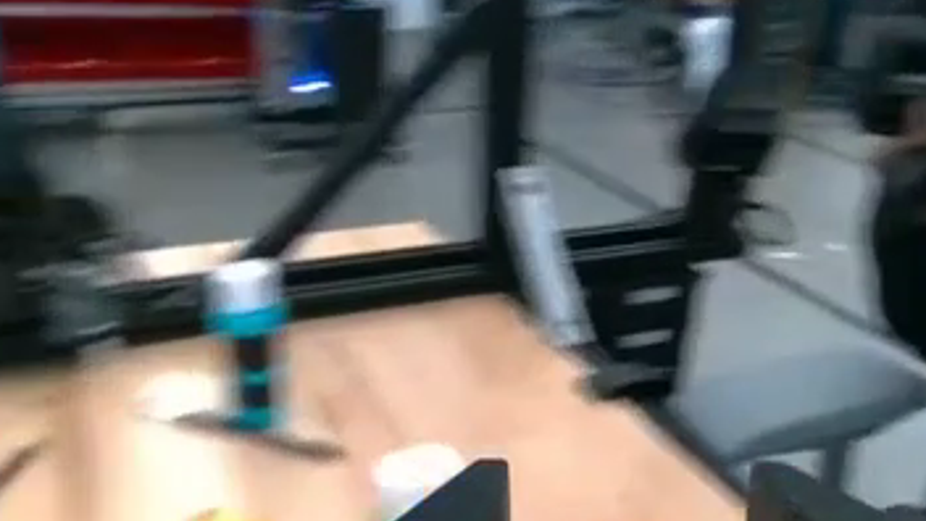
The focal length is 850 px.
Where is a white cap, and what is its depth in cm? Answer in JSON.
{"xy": [243, 285], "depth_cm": 48.5}
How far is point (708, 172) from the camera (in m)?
0.802
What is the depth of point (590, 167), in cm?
388.3
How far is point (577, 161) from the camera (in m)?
3.948
